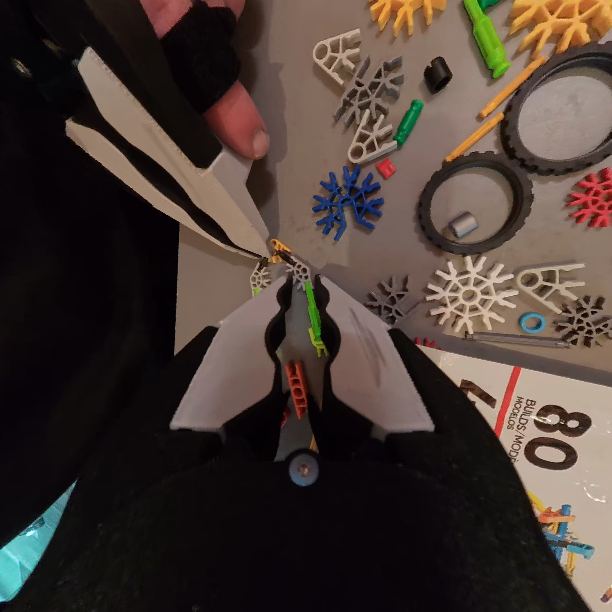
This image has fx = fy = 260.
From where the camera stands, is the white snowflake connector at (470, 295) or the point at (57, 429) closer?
white snowflake connector at (470, 295)
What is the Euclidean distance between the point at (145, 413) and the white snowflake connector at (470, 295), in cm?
14.2
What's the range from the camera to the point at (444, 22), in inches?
4.5
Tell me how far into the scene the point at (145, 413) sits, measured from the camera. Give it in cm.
6.5
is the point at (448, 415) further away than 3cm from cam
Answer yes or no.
yes
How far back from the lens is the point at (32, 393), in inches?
7.2
